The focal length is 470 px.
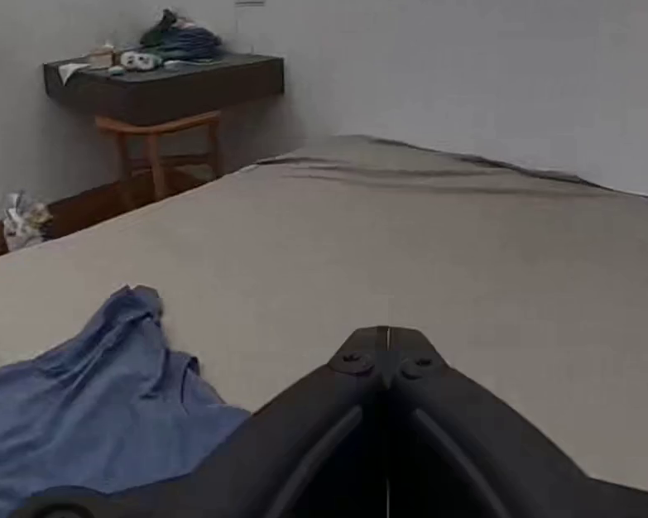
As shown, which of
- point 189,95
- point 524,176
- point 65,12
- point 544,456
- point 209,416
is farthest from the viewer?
point 65,12

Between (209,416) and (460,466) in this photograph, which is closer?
(460,466)

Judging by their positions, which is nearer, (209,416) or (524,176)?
(209,416)

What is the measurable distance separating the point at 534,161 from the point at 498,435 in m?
1.262

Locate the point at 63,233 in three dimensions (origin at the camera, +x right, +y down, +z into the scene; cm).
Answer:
(-123.2, -5.7, 204.7)

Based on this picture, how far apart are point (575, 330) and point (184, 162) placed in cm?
144.8

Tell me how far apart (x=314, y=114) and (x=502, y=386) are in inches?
49.93

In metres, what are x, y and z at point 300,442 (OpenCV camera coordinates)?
(-0.005, 0.032, 0.081)

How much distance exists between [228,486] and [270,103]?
1784mm

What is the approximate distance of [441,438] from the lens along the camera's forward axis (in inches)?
3.17

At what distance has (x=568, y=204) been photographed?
1.012m

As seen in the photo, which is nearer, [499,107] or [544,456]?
[544,456]

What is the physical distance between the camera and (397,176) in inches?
47.18

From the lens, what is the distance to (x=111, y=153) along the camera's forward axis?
2160 millimetres

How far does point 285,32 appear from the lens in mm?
1539

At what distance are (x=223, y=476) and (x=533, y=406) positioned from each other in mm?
553

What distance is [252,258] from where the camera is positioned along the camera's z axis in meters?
0.872

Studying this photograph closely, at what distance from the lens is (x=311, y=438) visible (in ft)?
0.269

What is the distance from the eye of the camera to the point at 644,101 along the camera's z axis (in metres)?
0.918

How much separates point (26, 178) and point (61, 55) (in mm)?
575

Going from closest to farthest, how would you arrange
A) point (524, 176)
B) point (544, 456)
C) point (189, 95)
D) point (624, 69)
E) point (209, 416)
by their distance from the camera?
point (544, 456), point (209, 416), point (624, 69), point (524, 176), point (189, 95)

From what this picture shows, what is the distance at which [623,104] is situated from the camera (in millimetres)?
958

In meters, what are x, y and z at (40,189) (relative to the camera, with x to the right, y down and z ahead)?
(-1.325, -0.248, 1.957)
